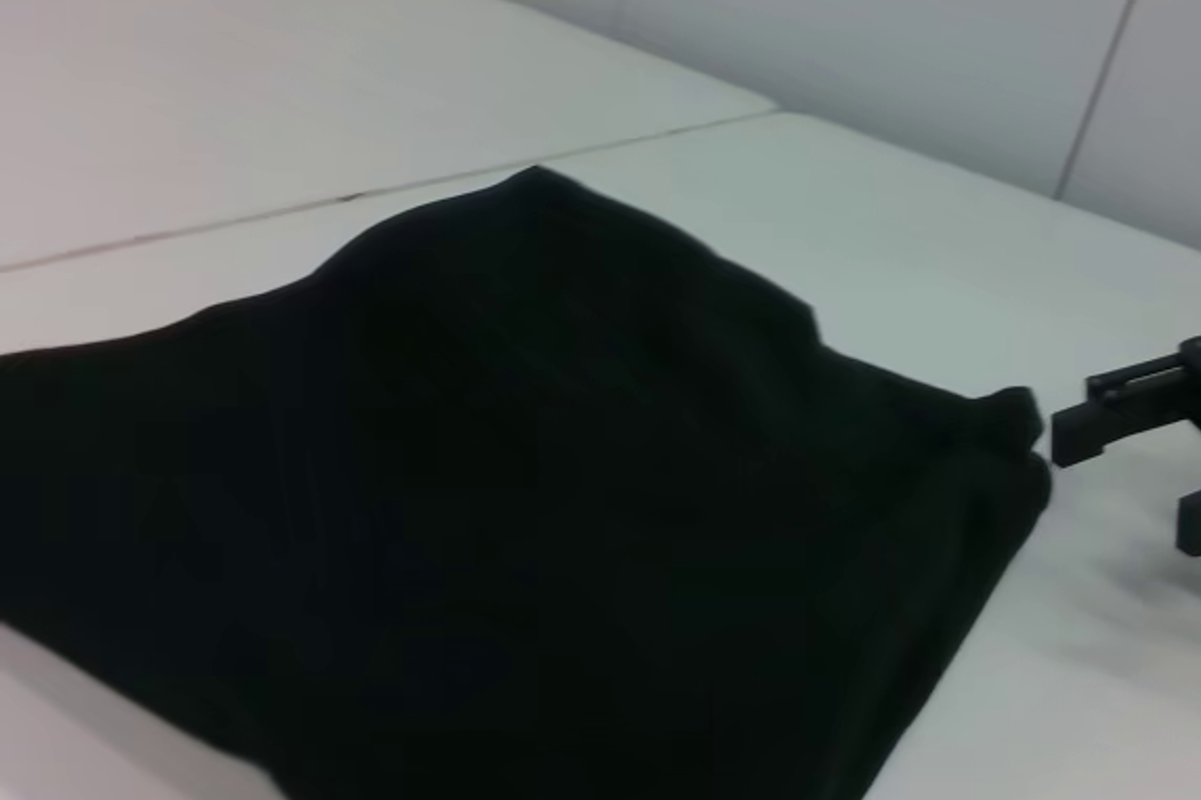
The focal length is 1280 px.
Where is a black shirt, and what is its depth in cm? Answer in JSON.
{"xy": [504, 544], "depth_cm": 35.0}
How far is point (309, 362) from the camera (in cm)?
41.5
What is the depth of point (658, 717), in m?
0.30
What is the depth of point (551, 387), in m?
0.44
